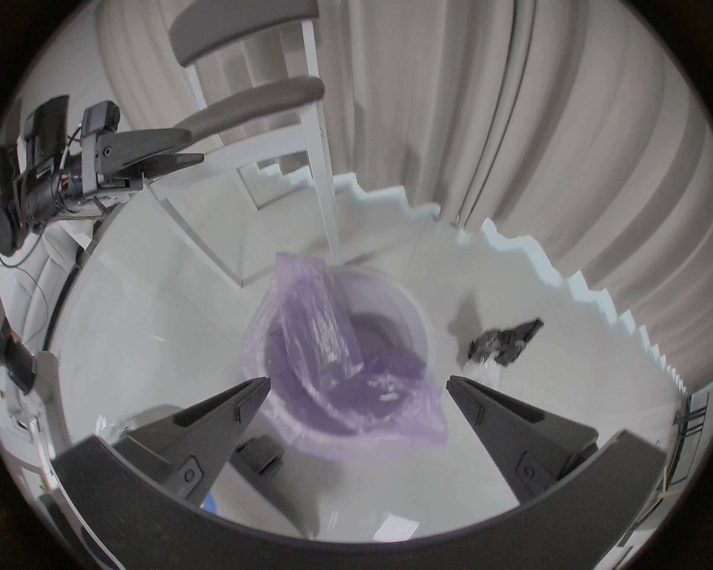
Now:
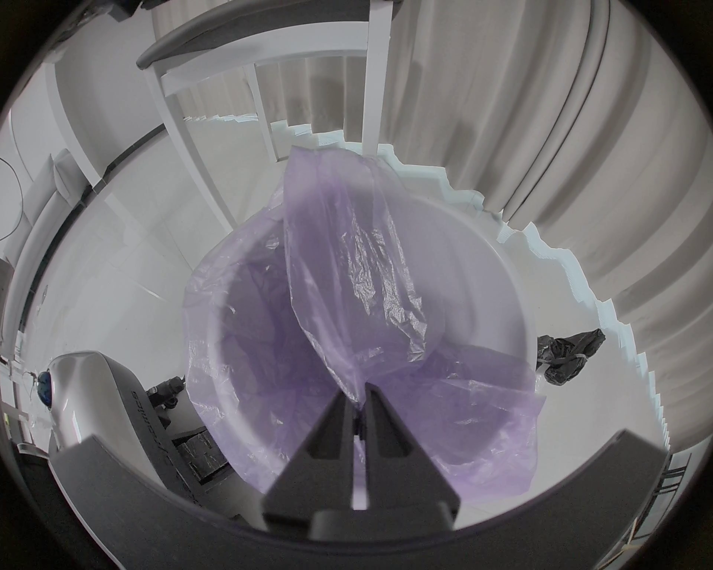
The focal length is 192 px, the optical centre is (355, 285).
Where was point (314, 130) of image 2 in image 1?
[283, 171]
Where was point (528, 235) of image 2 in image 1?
[486, 231]
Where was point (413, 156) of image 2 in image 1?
[372, 184]
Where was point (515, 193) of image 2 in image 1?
[465, 202]
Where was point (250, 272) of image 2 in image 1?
[272, 338]
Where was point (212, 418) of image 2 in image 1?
[272, 416]
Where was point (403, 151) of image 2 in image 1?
[363, 182]
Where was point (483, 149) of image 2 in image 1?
[430, 169]
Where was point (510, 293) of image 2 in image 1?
[422, 323]
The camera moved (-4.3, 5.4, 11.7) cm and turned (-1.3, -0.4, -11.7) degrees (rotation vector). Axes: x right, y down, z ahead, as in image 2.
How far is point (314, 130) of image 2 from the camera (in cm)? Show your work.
In image 1: (283, 171)
Lens distortion: too large to triangulate
Depth ≈ 67.2 cm
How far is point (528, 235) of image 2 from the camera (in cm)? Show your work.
In image 1: (486, 231)
Lens distortion: too large to triangulate
Depth ≈ 48.6 cm
